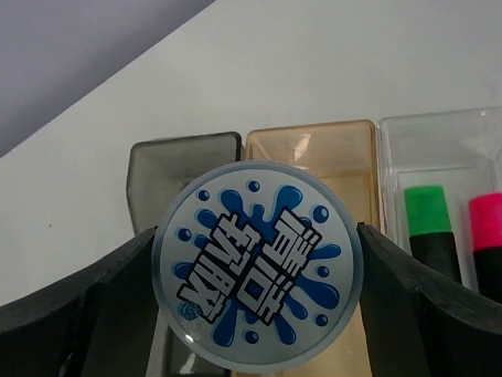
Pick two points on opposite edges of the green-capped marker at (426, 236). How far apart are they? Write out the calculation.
True size ≈ 2.6 cm
Endpoints: (409, 239), (451, 232)
Size in the image = sqrt((451 - 409)^2 + (239 - 232)^2) = 43 px
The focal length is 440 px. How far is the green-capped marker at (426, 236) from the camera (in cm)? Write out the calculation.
Distance from the camera = focal length * true size / size in the image = 440 * 2.6 / 43 = 26.6 cm
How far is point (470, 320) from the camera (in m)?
0.069
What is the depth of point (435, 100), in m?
0.321
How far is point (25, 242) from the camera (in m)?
0.371
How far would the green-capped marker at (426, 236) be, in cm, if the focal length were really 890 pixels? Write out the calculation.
Distance from the camera = focal length * true size / size in the image = 890 * 2.6 / 43 = 53.8 cm
